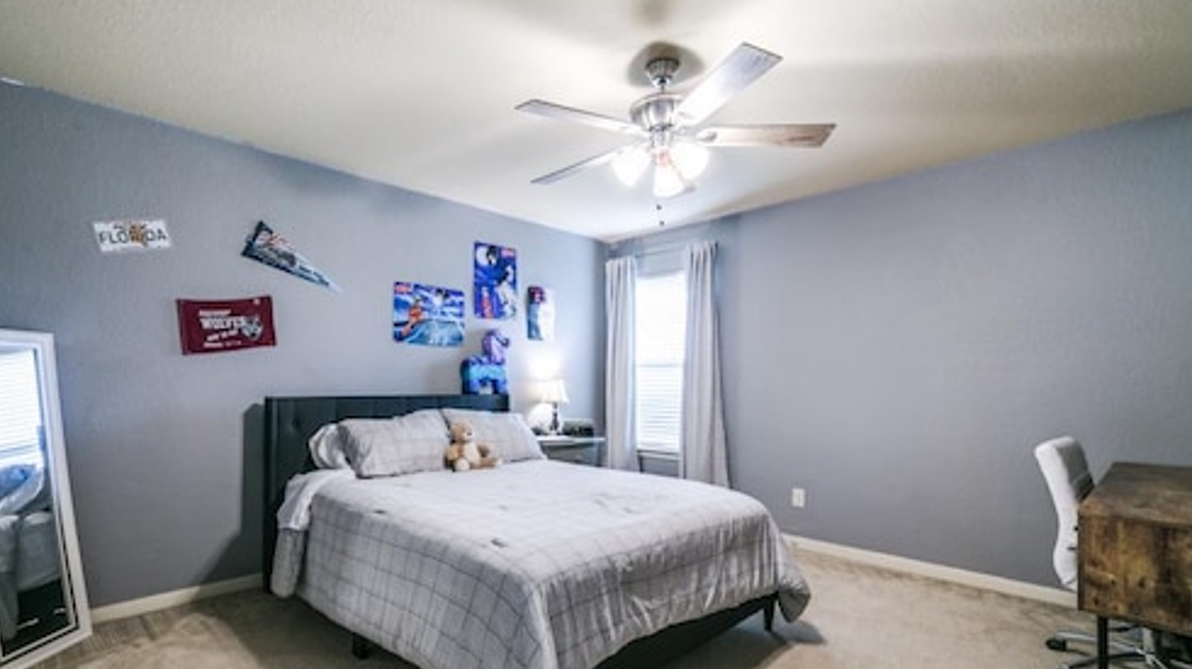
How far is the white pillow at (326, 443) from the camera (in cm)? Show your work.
Opposite edges: (326, 424), (338, 470)
Actual span ≈ 25.7 cm
Span in the image = √((338 - 326)² + (470 - 424)²) = 48 px
Focal length ≈ 560 px
Distance from the camera = focal length · actual span / span in the image = 560 · 25.7 / 48 = 299.8 cm
